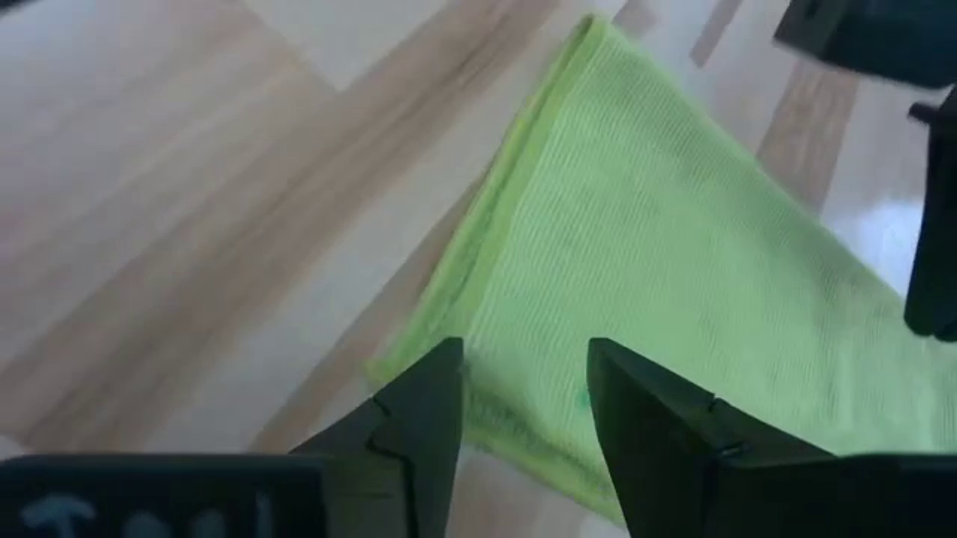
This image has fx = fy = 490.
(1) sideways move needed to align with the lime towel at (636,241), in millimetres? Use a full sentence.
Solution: To be in line with the lime towel at (636,241), the fingertips should slide 43 millimetres right.
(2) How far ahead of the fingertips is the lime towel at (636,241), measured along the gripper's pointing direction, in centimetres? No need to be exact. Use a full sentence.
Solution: Depth-wise, along the approach, the lime towel at (636,241) lies in front of the fingers by 6 centimetres.
